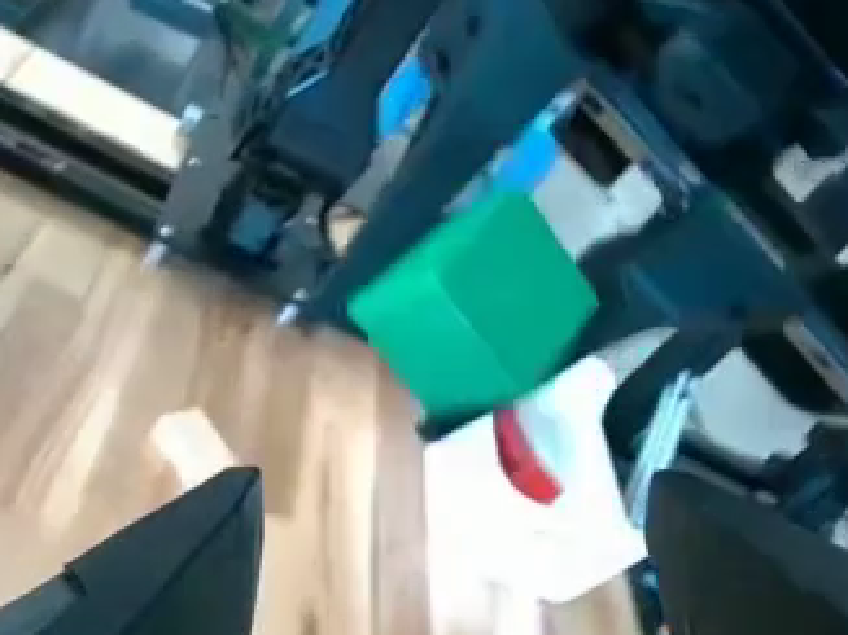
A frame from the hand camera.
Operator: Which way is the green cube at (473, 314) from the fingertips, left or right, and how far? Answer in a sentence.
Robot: My estimate is 0.004 meters to the right.
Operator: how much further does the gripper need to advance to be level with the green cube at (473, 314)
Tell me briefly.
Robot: 0.051 meters or so.
